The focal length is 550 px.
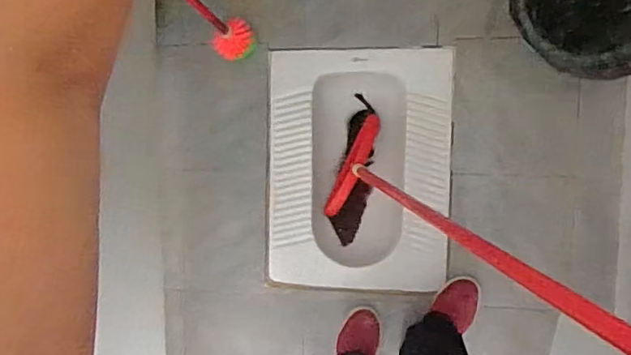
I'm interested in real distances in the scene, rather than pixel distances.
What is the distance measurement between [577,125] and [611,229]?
24.7cm

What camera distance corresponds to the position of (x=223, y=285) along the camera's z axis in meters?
1.437

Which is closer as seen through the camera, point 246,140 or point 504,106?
point 504,106

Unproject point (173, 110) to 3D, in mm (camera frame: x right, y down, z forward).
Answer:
(-334, -157, 1285)

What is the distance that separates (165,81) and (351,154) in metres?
0.504

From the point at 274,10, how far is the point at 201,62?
0.218m

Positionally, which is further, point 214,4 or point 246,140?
point 246,140

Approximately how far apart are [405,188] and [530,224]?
300mm

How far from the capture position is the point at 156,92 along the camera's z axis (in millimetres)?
1249

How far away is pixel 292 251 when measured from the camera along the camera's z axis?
1.419 metres

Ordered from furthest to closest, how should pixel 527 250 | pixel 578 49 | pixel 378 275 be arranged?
pixel 378 275, pixel 527 250, pixel 578 49

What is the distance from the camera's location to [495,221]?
4.206 feet

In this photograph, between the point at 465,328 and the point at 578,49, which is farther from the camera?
the point at 465,328

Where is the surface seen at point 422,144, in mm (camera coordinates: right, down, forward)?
(263, -81, 1344)

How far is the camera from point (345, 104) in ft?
4.934

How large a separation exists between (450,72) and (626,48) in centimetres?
37.5

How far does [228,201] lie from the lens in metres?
1.427

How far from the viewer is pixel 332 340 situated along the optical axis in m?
1.425

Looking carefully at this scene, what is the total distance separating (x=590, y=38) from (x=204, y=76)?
841 mm

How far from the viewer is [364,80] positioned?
1.484m

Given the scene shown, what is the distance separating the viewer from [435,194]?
1.330 meters

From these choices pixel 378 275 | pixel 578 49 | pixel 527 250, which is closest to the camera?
pixel 578 49

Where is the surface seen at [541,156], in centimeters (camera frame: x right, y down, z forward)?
(52.1, -4.8, 126.6)
